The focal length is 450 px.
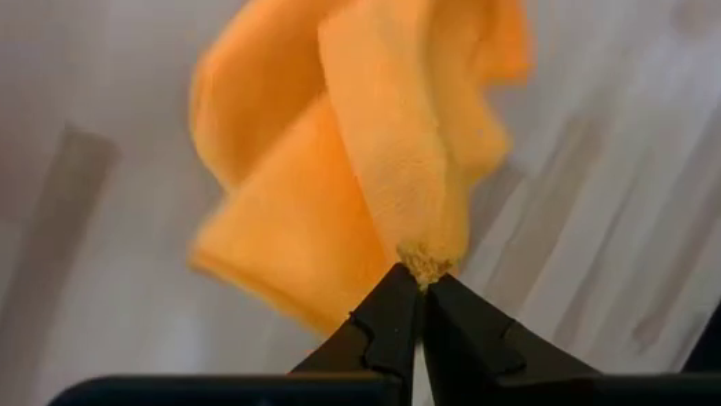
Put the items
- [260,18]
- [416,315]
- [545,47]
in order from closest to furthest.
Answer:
1. [416,315]
2. [260,18]
3. [545,47]

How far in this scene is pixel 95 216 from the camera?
220mm

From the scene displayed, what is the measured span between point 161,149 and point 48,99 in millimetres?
50

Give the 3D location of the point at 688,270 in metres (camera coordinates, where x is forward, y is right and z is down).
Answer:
(0.387, 0.296, 0.061)

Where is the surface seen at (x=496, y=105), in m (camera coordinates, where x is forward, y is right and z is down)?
(0.278, 0.086, -0.062)

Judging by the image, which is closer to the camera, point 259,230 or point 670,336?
point 259,230

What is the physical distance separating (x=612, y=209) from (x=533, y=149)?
0.319ft

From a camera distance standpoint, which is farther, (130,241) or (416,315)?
(130,241)

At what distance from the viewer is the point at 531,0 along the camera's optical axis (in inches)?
10.53

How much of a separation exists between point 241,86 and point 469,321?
169 mm

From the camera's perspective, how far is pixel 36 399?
0.766 ft

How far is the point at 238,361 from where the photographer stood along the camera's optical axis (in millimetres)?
266

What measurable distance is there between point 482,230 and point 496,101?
8.6cm

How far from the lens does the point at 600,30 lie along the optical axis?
0.29 meters

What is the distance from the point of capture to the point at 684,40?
0.32 meters

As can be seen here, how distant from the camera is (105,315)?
234 mm

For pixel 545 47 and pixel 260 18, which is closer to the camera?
pixel 260 18

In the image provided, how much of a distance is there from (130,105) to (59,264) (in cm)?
8.6

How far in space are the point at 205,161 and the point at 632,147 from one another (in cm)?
29.9

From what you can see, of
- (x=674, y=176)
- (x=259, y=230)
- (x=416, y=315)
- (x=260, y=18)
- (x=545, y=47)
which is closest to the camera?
(x=416, y=315)

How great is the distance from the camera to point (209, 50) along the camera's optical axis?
0.22 m

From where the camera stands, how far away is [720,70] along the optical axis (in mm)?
335

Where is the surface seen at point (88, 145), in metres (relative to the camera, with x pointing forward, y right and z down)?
(0.212, -0.127, -0.027)
